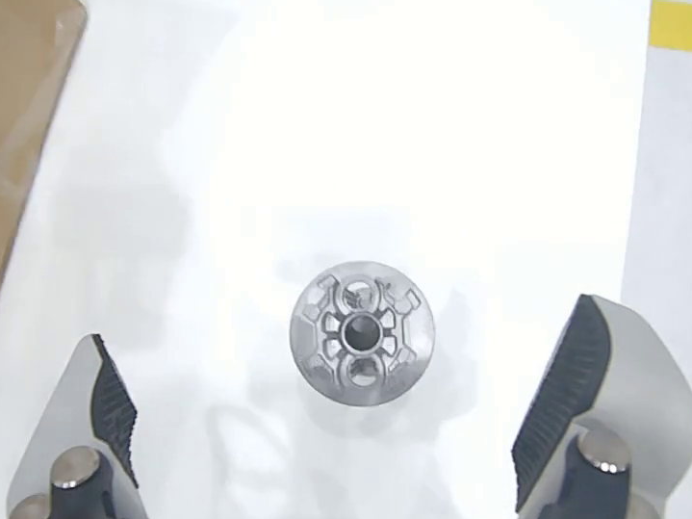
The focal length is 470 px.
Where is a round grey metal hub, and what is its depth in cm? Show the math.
Location: (361, 324)
Opposite edges: (362, 262), (362, 405)
Size in pixels = 405 − 262 = 143 px
Actual size ≈ 5.9 cm
Depth = focal length × actual size / size in pixels = 470 × 5.9 / 143 = 19.4 cm
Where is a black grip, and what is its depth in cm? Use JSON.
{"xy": [576, 373], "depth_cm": 8.9}
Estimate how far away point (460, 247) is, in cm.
24.2
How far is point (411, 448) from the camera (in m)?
0.241
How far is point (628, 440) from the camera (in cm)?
7.9
